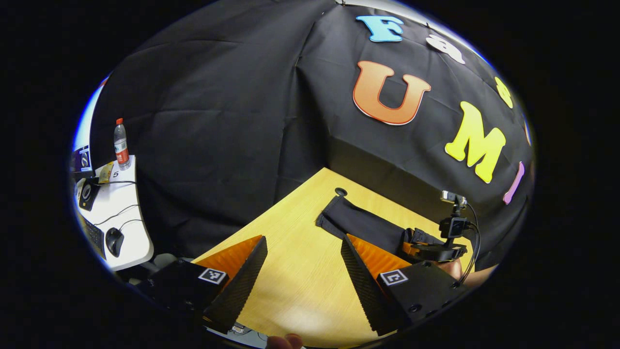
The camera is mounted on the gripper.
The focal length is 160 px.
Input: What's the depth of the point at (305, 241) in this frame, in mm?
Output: 409
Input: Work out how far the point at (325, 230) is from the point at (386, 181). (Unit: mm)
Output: 381
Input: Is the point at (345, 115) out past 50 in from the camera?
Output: No.
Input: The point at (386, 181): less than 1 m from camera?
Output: Yes.
